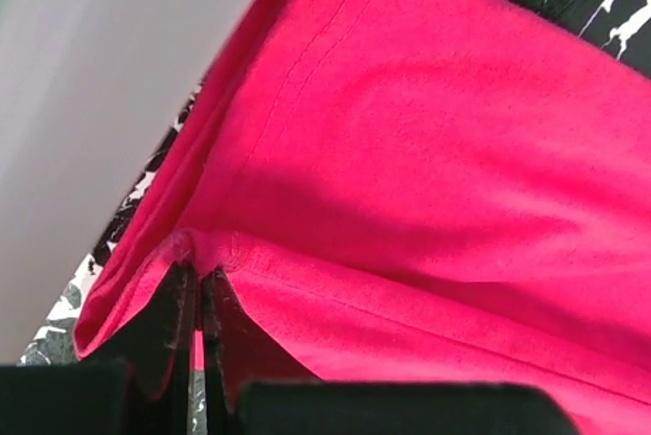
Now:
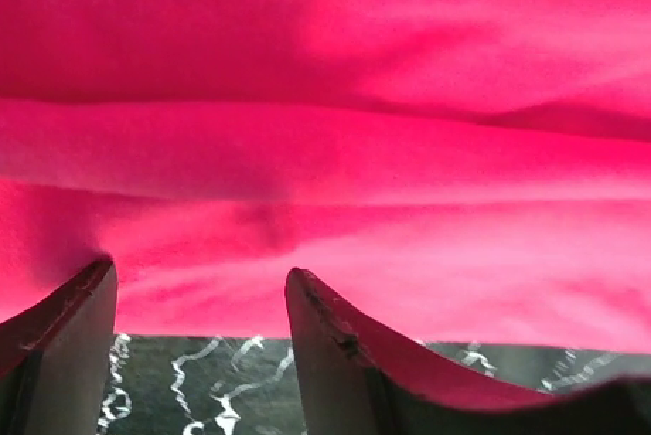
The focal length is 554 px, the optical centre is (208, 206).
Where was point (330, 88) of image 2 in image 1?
[480, 237]
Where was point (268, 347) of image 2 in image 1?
hidden
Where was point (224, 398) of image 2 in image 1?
out of view
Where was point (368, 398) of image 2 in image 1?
on the gripper
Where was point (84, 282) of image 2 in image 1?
on the gripper
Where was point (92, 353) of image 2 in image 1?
on the gripper
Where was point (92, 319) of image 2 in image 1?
on the gripper
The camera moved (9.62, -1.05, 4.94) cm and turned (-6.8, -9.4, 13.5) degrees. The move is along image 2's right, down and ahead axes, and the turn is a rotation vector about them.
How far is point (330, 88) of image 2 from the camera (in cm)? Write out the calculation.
In image 1: (480, 237)
Lens distortion: small
Without the rotation = (480, 237) rotated by (6.8, 9.4, -13.5) degrees = (597, 88)
Shift in x = 597 - 330 = 267 px
Pixels from centre = 597 - 208 = 389 px
Depth = (focal length * move right - pixels from centre * move ahead) / shift = (554 * 9.62 - 389 * 4.94) / 267 = (5329.48 - 1921.66) / 267 = 3407.82 / 267 = 12.8 cm
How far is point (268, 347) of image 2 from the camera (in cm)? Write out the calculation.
In image 1: hidden, so can't triangulate
Depth: about 22.2 cm
